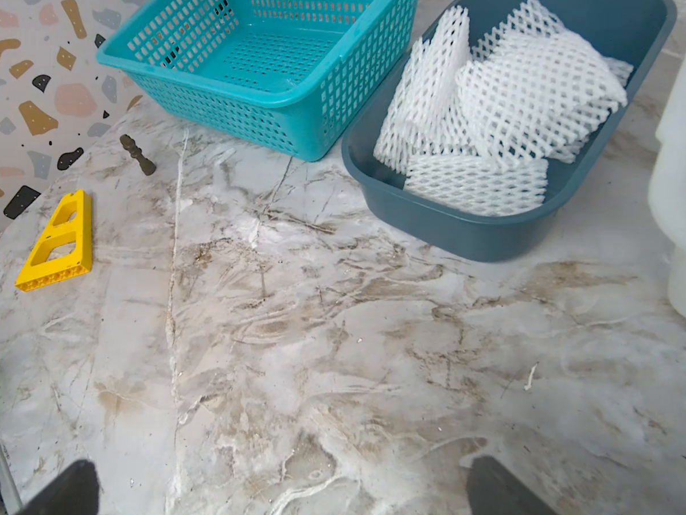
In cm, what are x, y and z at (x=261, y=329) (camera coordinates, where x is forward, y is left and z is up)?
(31.9, 7.1, -5.6)

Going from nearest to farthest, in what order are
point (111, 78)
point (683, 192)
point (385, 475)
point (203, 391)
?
point (683, 192) → point (385, 475) → point (203, 391) → point (111, 78)

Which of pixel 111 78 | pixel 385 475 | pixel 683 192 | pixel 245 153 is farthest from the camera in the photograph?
pixel 111 78

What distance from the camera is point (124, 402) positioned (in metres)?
0.308

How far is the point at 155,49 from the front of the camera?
1.616 ft

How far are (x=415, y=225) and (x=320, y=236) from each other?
3.61 inches

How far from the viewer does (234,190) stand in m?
0.412

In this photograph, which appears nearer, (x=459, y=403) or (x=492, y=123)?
(x=459, y=403)

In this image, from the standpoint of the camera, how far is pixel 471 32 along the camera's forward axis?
388 mm

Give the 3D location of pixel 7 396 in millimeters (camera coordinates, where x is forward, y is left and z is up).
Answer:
(336, 334, -129)

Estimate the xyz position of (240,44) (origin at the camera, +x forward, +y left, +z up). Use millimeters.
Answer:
(564, 158, 298)

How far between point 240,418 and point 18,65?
22.78 inches

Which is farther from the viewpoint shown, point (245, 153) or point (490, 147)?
point (245, 153)

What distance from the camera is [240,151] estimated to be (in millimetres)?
445

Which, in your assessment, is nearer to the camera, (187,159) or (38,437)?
(38,437)

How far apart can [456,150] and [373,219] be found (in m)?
0.087

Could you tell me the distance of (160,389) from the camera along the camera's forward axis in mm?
308

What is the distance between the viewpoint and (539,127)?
11.12 inches

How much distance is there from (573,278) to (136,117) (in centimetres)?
57.3

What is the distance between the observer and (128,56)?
1.531ft

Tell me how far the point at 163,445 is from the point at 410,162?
0.295 m

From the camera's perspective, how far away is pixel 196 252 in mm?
378

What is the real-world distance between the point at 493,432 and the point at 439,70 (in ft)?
0.814
